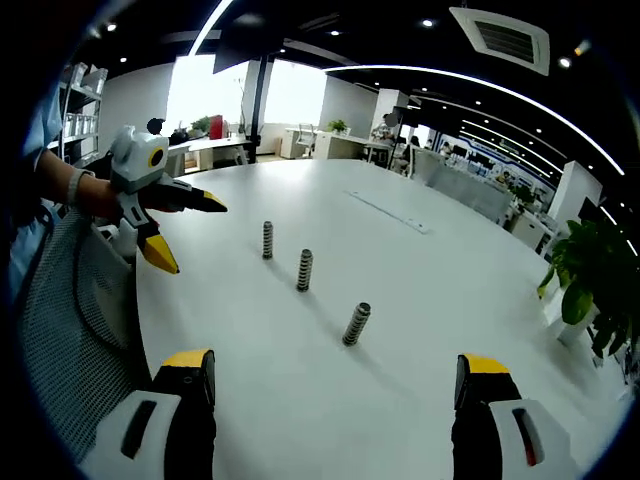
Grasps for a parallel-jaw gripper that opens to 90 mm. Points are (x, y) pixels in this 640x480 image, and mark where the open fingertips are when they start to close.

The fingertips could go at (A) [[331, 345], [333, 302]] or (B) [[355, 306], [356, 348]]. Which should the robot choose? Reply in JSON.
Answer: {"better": "B", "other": "misses"}

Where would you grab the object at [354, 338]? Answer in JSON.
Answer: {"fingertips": [[330, 323], [379, 326]]}

